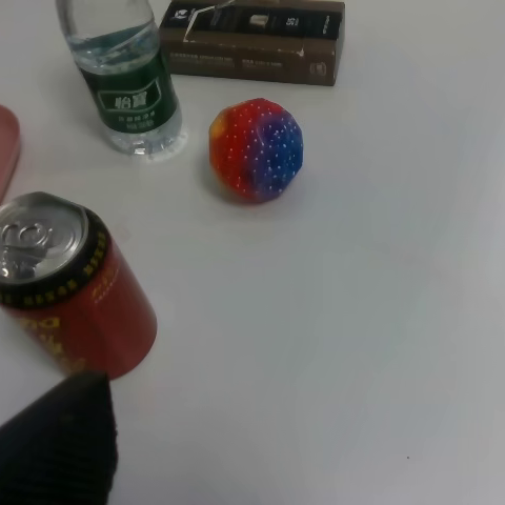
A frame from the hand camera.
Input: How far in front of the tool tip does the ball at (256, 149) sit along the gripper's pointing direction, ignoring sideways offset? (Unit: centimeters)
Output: 31.7 cm more.
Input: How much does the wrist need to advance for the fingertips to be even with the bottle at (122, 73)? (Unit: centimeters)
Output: 35.0 cm ahead.
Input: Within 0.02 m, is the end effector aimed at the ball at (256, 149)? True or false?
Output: False
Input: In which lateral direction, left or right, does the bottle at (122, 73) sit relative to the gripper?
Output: Left, as far as I can tell.
